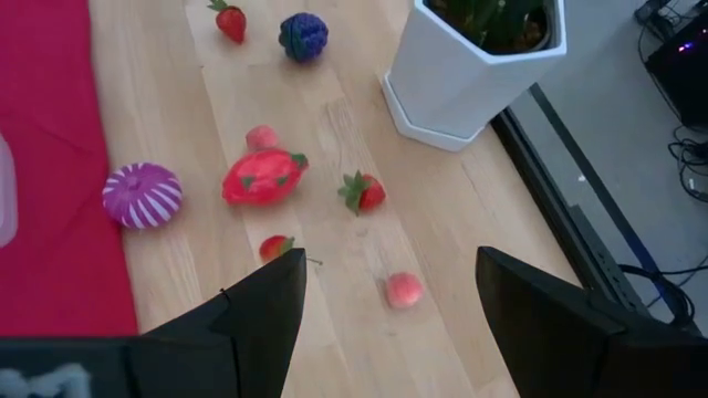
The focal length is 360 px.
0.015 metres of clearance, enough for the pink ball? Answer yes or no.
no

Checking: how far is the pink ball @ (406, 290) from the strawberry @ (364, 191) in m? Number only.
0.094

